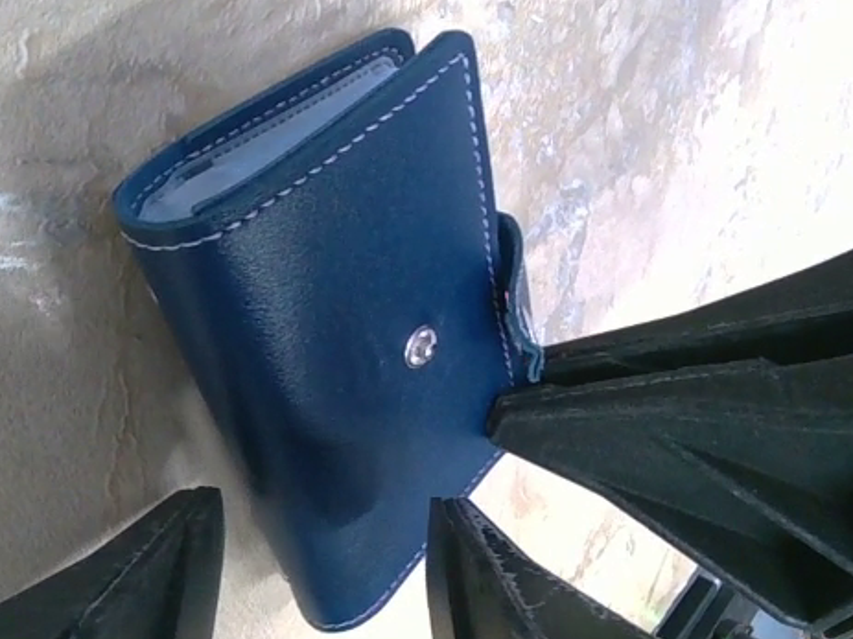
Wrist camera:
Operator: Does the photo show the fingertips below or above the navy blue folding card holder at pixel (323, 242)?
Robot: The fingertips appear below the navy blue folding card holder at pixel (323, 242) in the photo.
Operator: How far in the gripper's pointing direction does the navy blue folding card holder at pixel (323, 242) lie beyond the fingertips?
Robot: About 0.019 m, forward only.
